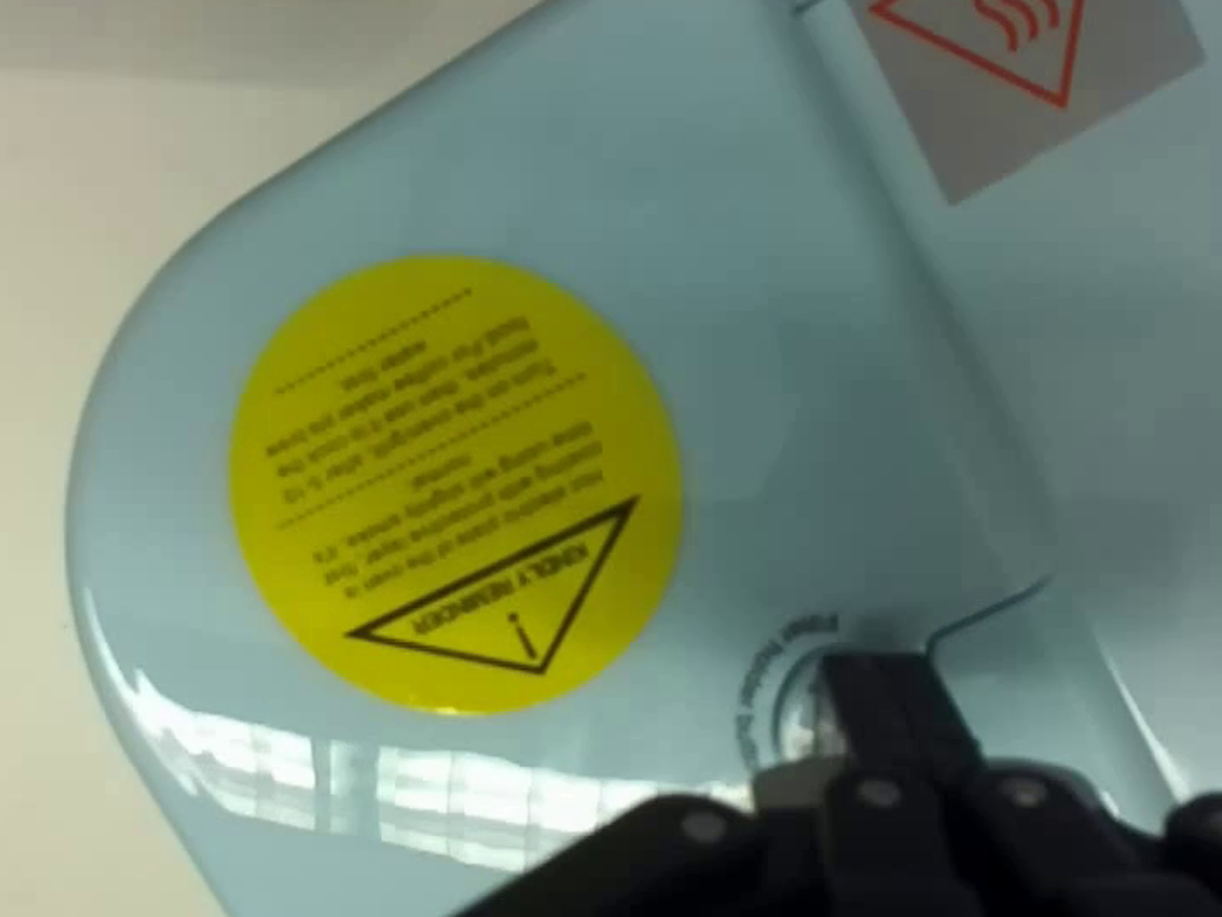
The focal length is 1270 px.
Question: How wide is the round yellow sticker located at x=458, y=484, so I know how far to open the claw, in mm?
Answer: 67 millimetres

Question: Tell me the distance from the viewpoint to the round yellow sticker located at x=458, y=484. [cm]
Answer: 18.1 centimetres

